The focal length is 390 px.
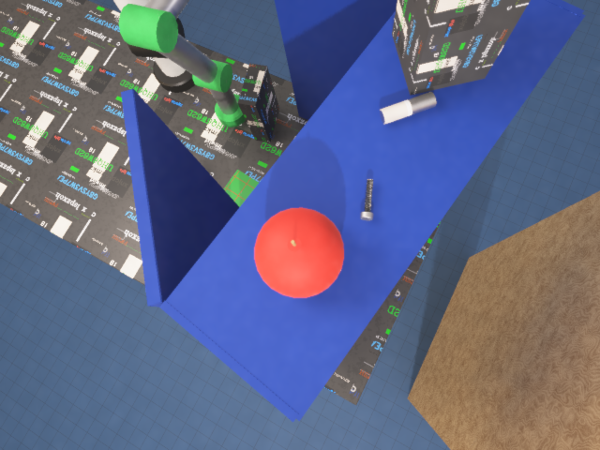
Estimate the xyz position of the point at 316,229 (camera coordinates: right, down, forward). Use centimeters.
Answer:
(1.2, 0.3, 29.3)

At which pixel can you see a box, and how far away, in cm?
(259, 102), 79.6 cm

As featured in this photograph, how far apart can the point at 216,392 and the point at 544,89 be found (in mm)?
1926

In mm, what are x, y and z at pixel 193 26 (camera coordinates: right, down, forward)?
(-550, -1025, 2036)

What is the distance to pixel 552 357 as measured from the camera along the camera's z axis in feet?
2.226

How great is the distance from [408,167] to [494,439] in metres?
0.649

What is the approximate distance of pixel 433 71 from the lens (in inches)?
13.65

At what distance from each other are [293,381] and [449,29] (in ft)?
0.994

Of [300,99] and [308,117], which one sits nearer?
[300,99]

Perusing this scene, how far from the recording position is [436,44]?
0.311m

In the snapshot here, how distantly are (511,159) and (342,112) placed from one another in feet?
5.195

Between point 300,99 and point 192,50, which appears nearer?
point 192,50

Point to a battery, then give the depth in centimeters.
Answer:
[408, 108], 36.1 centimeters

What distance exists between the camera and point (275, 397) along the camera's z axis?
12.84 inches

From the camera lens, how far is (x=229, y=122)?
93.1 centimetres

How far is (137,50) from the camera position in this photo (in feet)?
2.849

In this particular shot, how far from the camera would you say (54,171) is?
982 mm

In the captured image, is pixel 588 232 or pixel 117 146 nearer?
pixel 588 232

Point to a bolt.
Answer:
[367, 202]

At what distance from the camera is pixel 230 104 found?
2.924 feet
